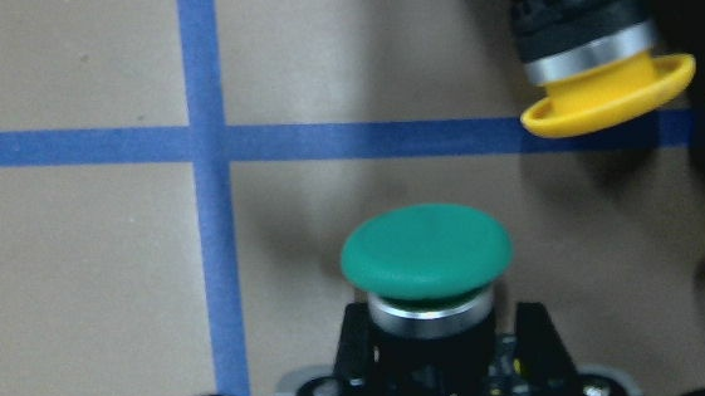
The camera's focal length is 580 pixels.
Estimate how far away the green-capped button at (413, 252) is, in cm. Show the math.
True span ≈ 4.2 cm
Edges: (342, 252), (510, 252)
Apparent span = 510 - 342 = 168 px
Depth = focal length × true span / apparent span = 580 × 4.2 / 168 = 14.5 cm
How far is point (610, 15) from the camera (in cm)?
11.9
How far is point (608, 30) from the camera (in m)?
0.119
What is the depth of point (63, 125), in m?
0.161
